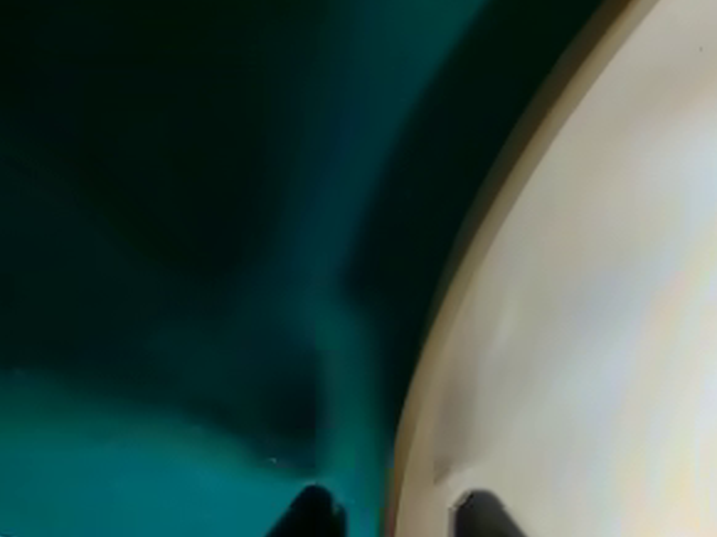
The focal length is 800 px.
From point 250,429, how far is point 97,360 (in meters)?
0.020

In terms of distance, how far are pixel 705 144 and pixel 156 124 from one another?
2.30 inches

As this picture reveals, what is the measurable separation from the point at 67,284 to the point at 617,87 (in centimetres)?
6.1

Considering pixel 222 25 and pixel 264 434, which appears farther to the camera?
pixel 264 434

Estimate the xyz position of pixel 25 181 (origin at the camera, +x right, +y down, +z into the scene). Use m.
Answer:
(-0.033, -0.009, 0.080)

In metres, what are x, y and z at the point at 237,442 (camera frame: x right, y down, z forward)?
(-0.015, 0.021, 0.100)

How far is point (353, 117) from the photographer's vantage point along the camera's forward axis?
81 mm

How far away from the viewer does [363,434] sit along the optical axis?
4.02 inches

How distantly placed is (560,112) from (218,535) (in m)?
0.069

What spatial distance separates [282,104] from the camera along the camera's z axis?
0.080m

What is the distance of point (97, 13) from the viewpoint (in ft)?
0.241

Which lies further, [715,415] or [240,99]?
[715,415]

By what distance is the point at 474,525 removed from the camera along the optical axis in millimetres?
87

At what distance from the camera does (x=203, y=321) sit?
91 mm

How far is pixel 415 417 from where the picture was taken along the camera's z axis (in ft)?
0.321

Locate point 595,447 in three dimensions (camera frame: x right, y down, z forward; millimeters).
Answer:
(31, 24, 105)

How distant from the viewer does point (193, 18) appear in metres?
0.075

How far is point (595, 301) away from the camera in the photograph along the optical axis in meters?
0.093

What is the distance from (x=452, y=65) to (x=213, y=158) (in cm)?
2.6
